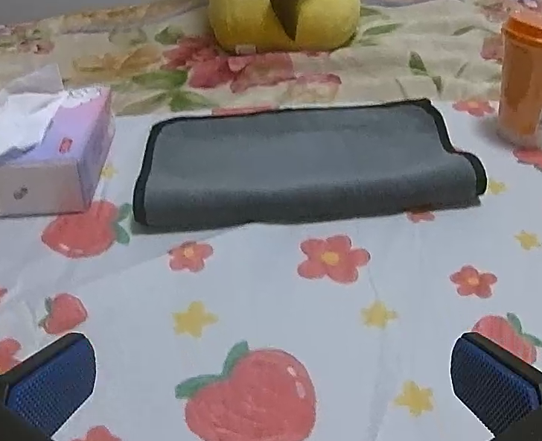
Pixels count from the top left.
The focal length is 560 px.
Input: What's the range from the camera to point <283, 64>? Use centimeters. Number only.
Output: 75
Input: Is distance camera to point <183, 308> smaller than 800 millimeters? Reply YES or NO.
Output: YES
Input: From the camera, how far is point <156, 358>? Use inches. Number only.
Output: 13
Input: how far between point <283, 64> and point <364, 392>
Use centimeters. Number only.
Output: 54
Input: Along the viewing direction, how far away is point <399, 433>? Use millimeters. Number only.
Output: 290
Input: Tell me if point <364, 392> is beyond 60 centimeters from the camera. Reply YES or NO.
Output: NO
